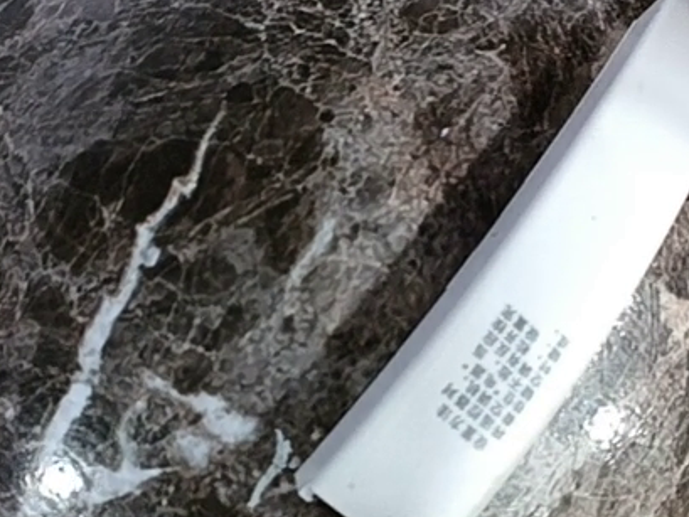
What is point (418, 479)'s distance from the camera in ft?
0.313

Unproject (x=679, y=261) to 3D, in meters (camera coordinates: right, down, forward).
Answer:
(0.090, 0.000, 0.137)

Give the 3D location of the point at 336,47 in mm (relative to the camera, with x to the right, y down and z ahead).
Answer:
(-2, -51, 133)

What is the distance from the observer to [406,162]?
131 millimetres

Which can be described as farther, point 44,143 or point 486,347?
point 44,143

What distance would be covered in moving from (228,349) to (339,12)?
3.35 inches

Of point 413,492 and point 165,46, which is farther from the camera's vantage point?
point 165,46

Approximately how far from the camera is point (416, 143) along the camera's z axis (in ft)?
0.433

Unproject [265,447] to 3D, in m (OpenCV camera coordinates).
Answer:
(-0.017, 0.040, 0.118)

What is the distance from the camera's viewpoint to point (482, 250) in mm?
117

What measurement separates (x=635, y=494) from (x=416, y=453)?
0.242 feet

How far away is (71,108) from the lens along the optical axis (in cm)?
12.3

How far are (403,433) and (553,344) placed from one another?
3.2cm

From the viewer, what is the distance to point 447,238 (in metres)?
0.130

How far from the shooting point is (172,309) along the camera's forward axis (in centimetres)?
12.0

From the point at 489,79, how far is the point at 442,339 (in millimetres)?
72

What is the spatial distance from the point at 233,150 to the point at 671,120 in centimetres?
9.9

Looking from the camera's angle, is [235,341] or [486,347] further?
[235,341]

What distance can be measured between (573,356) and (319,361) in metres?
0.053

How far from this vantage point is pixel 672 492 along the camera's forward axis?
128 mm

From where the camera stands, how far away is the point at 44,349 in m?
0.115
